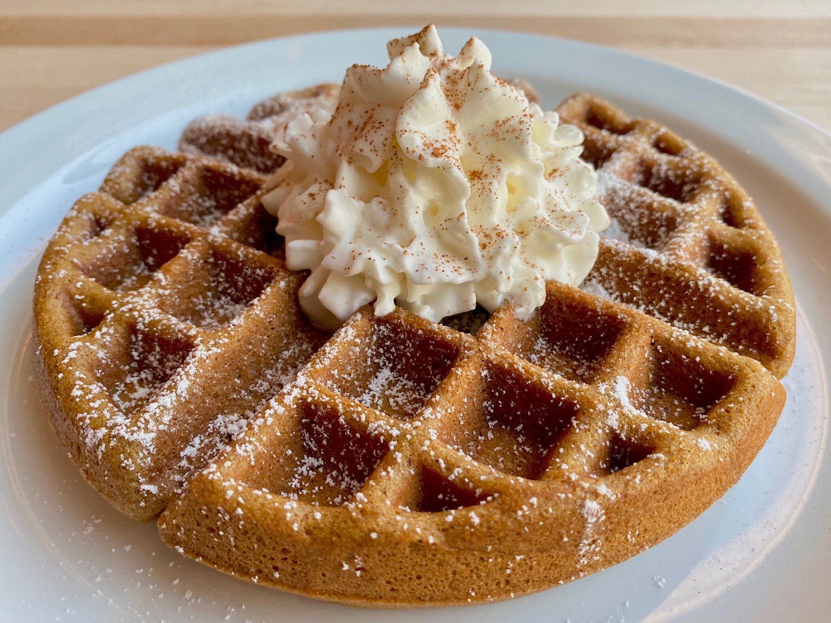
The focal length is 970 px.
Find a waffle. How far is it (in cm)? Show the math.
Pixel: (407, 385)
Edges: (41, 385), (785, 368)
Size in pixels = √((785 - 41)² + (385 - 368)²) = 744 px
Real size ≈ 16.8 cm
Depth = focal length · real size / size in pixels = 970 · 16.8 / 744 = 21.9 cm
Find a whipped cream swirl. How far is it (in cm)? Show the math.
Pixel: (432, 190)
Edges: (270, 183), (594, 195)
Size in pixels = √((594 - 270)² + (195 - 183)²) = 324 px
Real size ≈ 7.7 cm
Depth = focal length · real size / size in pixels = 970 · 7.7 / 324 = 23.1 cm
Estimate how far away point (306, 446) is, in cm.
21.4
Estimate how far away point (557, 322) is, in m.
0.236
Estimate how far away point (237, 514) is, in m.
0.195
